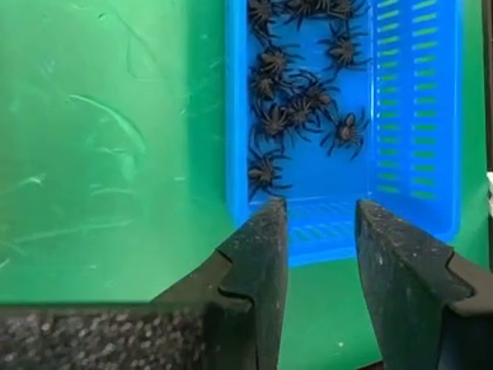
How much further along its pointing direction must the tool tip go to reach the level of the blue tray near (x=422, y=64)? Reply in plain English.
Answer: 11.6 cm from the fingertips.
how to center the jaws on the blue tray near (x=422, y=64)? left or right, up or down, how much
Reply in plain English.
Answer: I'd say 6.0 cm to the right and 2.2 cm up.
